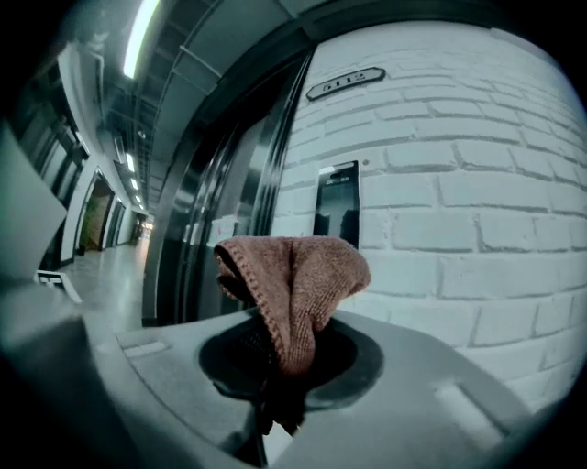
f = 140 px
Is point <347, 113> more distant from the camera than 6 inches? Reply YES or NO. YES
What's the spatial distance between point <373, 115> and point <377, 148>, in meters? roughly 0.105 meters
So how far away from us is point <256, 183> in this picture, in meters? roughly 0.310 meters
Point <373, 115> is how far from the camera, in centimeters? roughly 22.2 centimeters
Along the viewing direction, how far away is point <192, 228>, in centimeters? roughly 109.8 centimeters
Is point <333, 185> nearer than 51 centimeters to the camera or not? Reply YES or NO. YES
